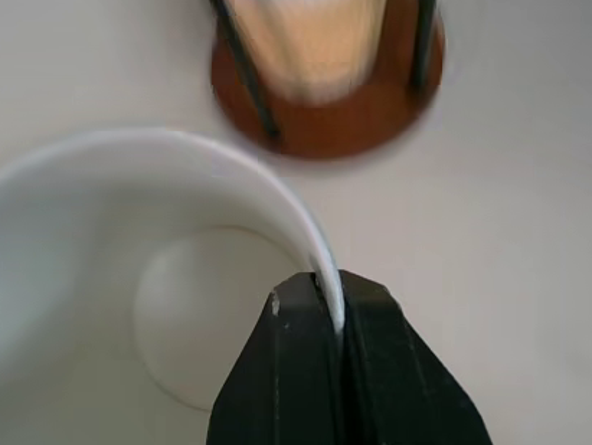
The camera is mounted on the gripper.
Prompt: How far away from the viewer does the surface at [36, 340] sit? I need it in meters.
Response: about 0.109 m

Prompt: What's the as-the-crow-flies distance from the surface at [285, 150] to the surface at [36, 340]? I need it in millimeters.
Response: about 149 mm

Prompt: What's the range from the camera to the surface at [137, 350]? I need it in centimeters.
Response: about 14.2 cm

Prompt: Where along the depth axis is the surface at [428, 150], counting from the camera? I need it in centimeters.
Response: about 24.2 cm

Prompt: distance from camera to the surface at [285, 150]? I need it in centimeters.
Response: about 24.0 cm

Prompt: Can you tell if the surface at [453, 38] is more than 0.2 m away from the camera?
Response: yes

